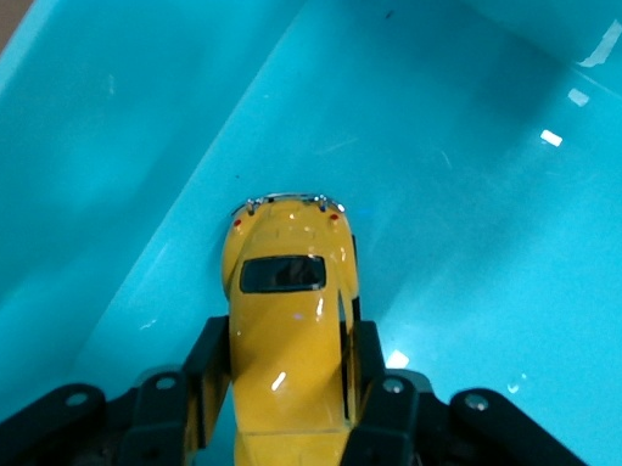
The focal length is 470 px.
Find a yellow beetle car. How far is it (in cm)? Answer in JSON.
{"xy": [289, 253], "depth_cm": 14.5}
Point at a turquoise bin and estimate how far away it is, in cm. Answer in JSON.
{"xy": [472, 61], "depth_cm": 17.8}
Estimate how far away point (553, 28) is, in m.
0.163
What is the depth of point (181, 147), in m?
0.171
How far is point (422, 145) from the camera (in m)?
0.178
